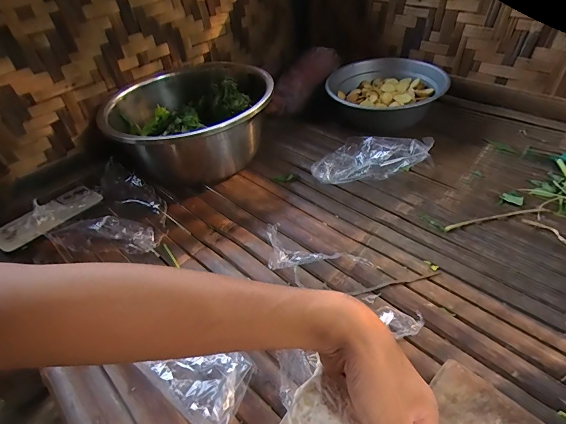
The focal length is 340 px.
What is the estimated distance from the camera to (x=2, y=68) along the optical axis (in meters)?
0.542

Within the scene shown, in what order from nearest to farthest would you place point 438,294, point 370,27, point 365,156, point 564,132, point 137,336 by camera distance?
point 137,336
point 438,294
point 365,156
point 564,132
point 370,27

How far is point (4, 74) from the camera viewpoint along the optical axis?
547 millimetres

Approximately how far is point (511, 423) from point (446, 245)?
0.752 feet

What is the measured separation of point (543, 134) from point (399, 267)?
1.499 feet

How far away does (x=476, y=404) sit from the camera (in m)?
0.303

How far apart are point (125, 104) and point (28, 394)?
74.0 centimetres

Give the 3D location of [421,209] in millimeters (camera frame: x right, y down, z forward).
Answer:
(216, -4, 536)

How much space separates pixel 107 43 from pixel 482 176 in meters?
0.713

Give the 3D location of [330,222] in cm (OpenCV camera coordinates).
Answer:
(7.4, 1.7, 53.4)

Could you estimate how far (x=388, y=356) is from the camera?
0.767 ft

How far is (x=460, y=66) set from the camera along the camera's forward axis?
2.410 feet

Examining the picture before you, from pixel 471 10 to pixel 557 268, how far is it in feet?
1.739

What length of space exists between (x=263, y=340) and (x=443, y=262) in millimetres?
318

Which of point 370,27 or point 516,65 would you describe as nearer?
point 516,65

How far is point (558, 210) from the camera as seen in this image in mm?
503

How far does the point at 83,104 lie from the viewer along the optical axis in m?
0.669

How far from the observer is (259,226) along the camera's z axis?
534 millimetres

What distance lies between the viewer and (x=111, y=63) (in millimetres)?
659

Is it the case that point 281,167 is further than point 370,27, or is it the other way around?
point 370,27

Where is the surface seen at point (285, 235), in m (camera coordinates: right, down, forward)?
(0.003, 0.035, 0.508)

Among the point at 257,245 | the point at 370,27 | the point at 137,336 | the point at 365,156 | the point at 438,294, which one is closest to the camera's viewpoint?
the point at 137,336

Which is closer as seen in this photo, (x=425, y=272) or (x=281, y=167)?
(x=425, y=272)
